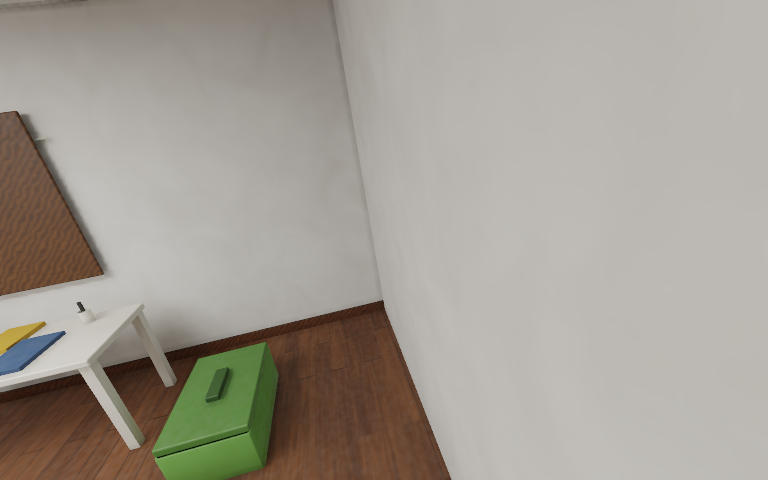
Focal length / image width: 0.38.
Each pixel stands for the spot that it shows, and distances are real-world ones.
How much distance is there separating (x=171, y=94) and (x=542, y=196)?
254.4 cm

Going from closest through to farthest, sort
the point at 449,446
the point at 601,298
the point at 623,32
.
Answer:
1. the point at 623,32
2. the point at 601,298
3. the point at 449,446

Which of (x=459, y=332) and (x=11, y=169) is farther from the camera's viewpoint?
(x=11, y=169)

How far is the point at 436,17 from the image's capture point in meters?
0.667

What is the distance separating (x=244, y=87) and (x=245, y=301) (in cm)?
171.2

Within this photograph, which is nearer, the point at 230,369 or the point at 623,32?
the point at 623,32

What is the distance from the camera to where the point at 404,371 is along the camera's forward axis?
89.00 inches

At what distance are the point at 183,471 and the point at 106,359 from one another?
1.654 meters

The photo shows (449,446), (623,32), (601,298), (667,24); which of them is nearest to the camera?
(667,24)

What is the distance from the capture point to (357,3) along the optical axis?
4.572ft

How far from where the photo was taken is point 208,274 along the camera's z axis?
258.7 cm

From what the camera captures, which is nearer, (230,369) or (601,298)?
(601,298)

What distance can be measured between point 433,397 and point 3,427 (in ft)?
10.549

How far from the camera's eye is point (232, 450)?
65.52 inches

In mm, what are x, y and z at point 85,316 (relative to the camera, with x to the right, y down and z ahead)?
(-1988, 509, 2081)

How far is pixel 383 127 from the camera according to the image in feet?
4.603

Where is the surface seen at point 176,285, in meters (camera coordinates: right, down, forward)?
(-1.702, 0.373, 2.563)

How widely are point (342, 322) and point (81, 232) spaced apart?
81.78 inches

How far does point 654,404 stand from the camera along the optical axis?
346 mm

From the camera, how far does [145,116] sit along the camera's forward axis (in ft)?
7.016

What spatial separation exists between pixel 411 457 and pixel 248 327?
5.967ft

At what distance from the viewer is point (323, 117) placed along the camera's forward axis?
2371mm

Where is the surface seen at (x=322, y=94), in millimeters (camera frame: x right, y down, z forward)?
(-456, -1079, 2317)
